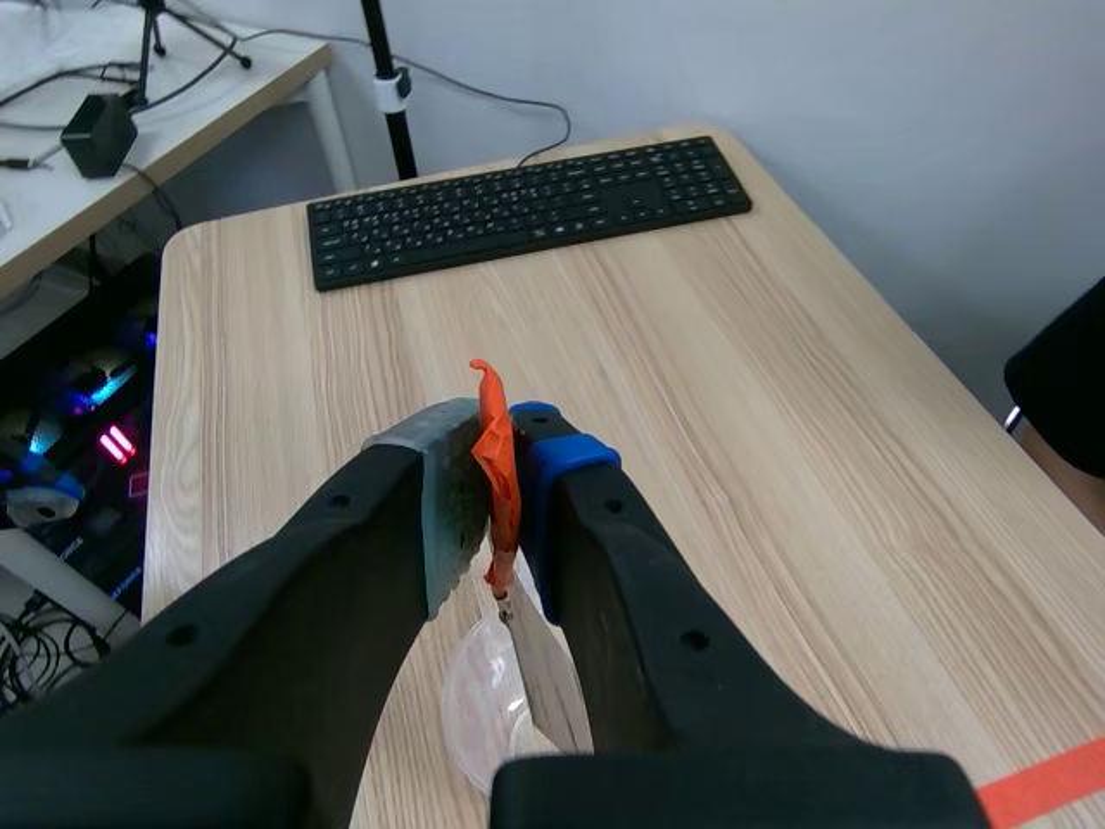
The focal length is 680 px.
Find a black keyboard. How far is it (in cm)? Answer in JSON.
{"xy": [370, 237], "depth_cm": 63.1}
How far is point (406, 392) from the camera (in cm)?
52.9
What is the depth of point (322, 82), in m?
0.986
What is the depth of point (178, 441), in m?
0.504
